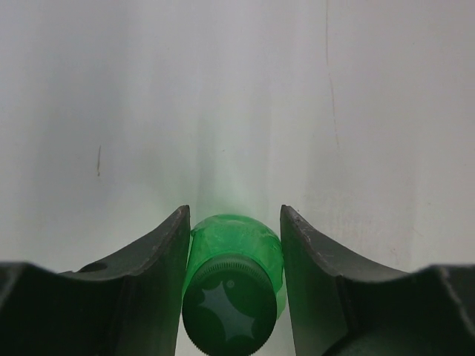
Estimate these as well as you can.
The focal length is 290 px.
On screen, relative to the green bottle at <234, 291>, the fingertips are higher.
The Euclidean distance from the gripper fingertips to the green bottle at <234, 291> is 5 cm.
